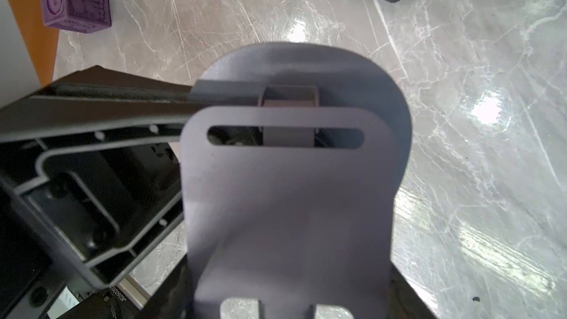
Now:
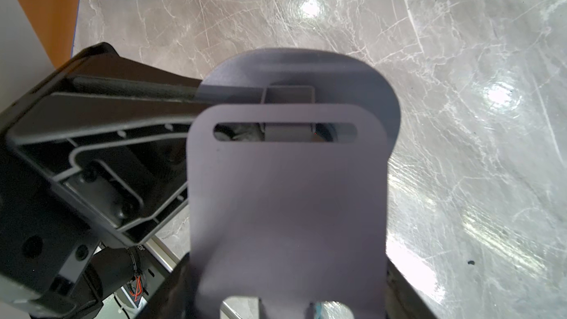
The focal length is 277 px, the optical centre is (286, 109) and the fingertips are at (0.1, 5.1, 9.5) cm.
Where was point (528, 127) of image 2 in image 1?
[521, 150]
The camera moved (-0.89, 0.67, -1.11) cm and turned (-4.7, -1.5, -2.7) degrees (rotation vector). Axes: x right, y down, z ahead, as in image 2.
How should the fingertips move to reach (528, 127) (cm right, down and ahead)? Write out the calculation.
In image 1: (521, 150)
Lens distortion: small, but non-square pixels can throw off triangulation
Depth ≈ 21.6 cm
Right of the camera = (x - centre x) · depth / focal length = (528 - 286) · 21.6 / 277 = 18.9 cm
Down from the camera = (y - centre y) · depth / focal length = (127 - 109) · 21.6 / 277 = 1.4 cm
Offset = (right, down, depth) - fingertips = (18.9, 1.4, 21.6) - (0.1, 5.1, 9.5) = (18.8, -3.7, 12.1) cm
Is that point where the fingertips would close? no
